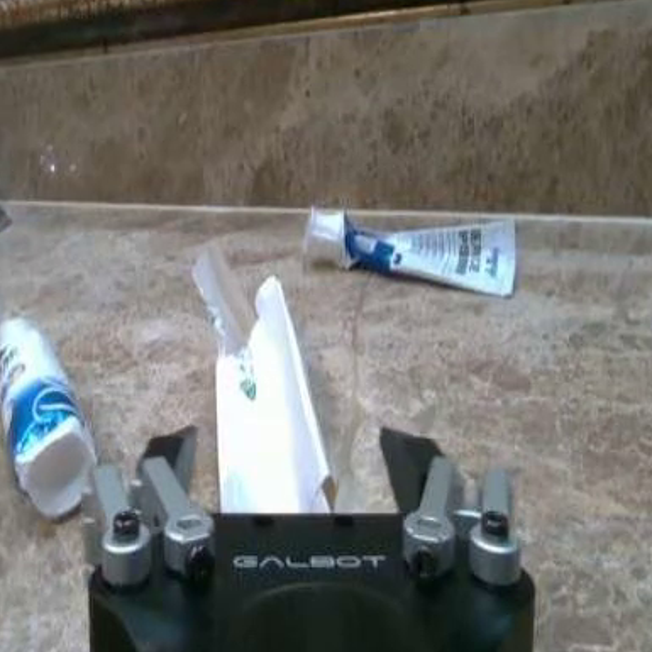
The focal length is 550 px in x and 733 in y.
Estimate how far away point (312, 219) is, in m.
0.419
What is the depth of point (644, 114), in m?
0.384
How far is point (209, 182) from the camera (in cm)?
55.2
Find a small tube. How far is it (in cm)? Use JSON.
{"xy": [473, 258], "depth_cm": 38.1}
